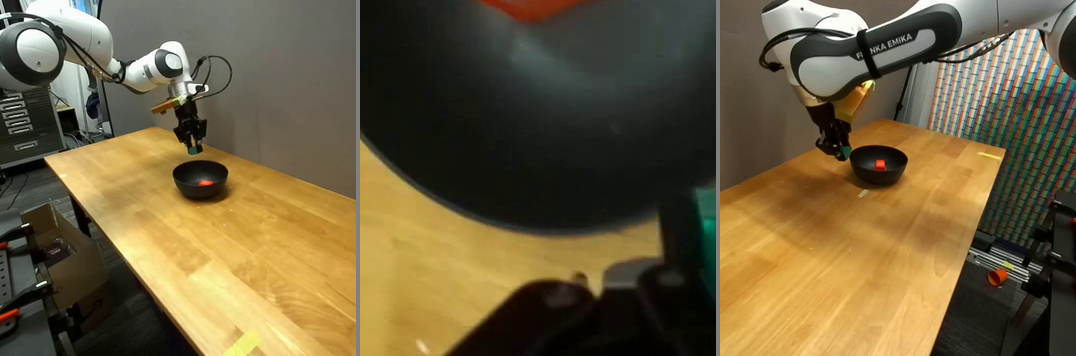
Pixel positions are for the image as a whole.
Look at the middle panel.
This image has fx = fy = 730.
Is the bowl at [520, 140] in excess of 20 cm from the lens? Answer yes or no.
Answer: yes
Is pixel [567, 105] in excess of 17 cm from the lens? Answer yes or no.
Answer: yes
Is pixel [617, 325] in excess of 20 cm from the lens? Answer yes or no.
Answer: no
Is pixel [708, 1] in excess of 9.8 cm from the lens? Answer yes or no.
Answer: yes
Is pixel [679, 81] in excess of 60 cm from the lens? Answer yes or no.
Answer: no
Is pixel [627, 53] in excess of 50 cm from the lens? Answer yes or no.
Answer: no
